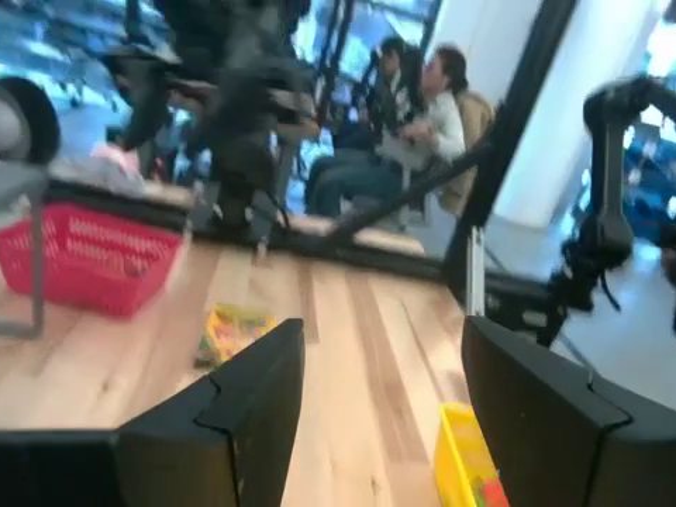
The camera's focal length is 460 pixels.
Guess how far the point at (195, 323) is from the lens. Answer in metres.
Approximately 0.491m
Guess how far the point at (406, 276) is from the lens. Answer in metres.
Approximately 0.742m
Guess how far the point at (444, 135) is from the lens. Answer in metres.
Approximately 2.136m
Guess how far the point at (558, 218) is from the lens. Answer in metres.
Approximately 4.510m
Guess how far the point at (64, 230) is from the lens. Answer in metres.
Approximately 0.531m
